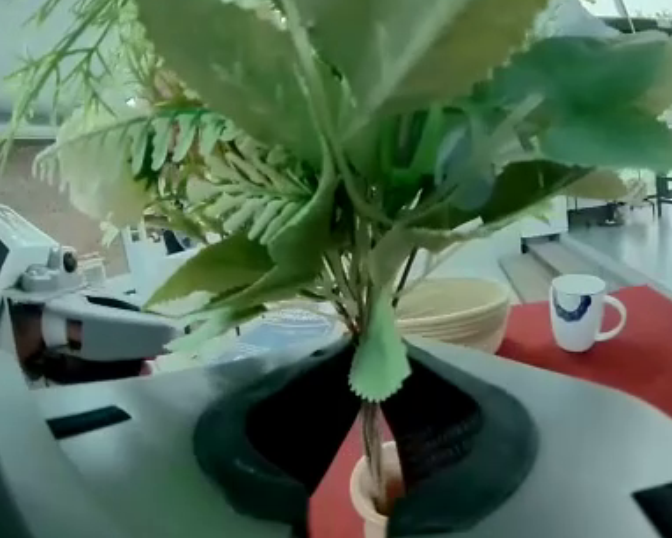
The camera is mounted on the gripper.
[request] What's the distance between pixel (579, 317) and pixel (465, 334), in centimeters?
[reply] 15.7 cm.
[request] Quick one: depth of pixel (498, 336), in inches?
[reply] 13.4 in.
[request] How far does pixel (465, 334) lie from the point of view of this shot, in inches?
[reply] 12.5 in.
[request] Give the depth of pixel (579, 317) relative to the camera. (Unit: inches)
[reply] 10.6 in.
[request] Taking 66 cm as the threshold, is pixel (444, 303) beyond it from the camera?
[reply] Nope.
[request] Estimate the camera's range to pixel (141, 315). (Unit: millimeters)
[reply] 182 mm.
